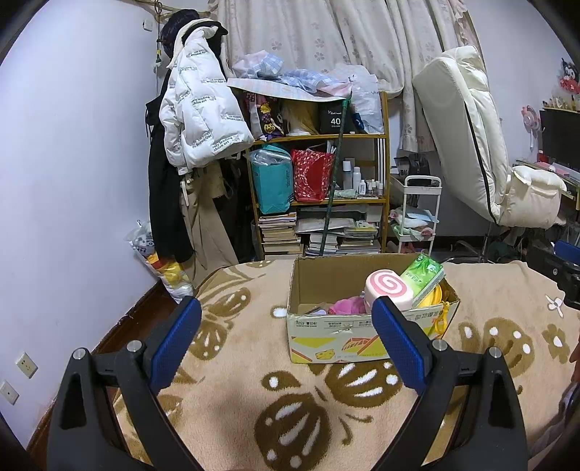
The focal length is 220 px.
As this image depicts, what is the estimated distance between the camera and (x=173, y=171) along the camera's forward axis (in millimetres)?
888

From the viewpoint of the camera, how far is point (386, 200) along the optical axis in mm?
1037

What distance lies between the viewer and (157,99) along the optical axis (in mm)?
770

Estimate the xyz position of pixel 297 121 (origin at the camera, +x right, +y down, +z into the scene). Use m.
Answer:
(0.053, -0.559, 0.990)

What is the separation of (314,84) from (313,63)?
1.293 ft

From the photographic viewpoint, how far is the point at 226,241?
1123mm

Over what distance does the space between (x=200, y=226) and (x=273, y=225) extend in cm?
37.6

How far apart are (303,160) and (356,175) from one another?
30.5 centimetres

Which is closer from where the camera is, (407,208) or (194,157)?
(194,157)

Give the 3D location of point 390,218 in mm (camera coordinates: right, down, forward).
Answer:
(529, -90, 1056)

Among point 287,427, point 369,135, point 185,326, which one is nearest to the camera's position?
point 185,326

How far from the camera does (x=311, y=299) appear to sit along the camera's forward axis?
0.417m

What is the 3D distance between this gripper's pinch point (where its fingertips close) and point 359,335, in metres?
0.187

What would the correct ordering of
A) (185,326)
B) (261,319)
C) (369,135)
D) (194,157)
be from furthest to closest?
(369,135) → (194,157) → (261,319) → (185,326)

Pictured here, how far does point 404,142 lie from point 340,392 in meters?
1.235

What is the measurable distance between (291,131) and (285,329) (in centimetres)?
95.2

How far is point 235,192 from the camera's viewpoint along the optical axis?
1.200 meters

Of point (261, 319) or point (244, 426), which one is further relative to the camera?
point (261, 319)

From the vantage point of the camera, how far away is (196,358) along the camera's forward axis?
333mm

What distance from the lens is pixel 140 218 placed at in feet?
3.310

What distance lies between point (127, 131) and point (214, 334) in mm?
1123

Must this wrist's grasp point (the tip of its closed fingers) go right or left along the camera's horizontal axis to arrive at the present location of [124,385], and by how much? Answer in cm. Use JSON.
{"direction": "left", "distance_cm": 4.9}

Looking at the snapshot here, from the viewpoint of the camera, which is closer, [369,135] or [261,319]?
[261,319]

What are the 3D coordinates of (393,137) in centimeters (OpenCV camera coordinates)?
(62.7, -58.4, 112.4)

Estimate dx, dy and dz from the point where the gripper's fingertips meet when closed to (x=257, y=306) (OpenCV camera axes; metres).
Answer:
(-0.059, 0.109, 0.312)

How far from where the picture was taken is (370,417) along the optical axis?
0.209m

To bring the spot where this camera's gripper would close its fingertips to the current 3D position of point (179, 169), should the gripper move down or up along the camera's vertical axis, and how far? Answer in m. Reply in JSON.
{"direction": "up", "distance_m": 0.331}
